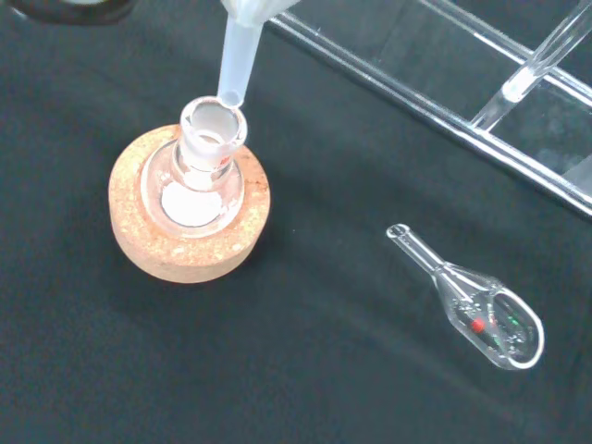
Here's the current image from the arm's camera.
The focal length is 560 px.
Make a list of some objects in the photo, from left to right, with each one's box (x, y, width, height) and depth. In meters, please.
clear acrylic rack: [271, 0, 321, 216]; 0.405 m
pear-shaped glass vessel: [387, 224, 158, 146]; 0.320 m
glass tube: [472, 0, 120, 131]; 0.352 m

